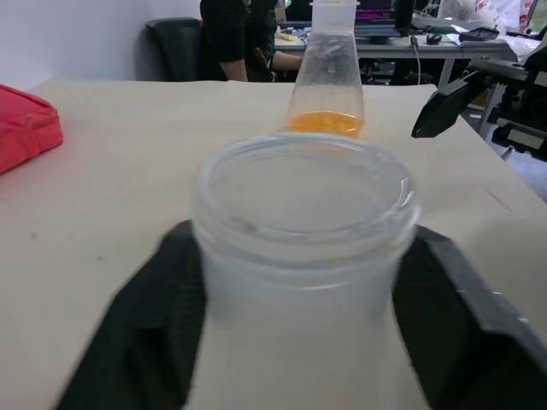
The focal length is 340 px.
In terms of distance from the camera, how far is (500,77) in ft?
0.698

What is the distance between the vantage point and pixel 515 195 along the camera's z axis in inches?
12.86

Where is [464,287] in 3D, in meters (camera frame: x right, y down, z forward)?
(0.036, 0.015, 0.063)

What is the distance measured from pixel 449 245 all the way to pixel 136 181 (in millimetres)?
334

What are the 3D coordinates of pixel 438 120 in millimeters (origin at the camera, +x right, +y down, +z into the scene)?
(116, -60, 234)

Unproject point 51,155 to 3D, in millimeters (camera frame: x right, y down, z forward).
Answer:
(-273, -63, 412)

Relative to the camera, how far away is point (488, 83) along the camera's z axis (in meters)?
0.222

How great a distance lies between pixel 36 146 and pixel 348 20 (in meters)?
0.386

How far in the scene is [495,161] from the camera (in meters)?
0.381

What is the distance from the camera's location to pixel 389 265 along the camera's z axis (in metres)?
0.072

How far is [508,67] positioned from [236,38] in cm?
84.9

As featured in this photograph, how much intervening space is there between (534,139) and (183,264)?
0.237 m

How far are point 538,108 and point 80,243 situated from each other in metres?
0.331

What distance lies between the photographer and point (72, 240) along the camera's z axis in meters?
0.269

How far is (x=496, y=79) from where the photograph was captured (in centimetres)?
21.6

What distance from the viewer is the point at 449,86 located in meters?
0.230

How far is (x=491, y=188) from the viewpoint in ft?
1.104

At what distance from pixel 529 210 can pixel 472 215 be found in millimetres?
60
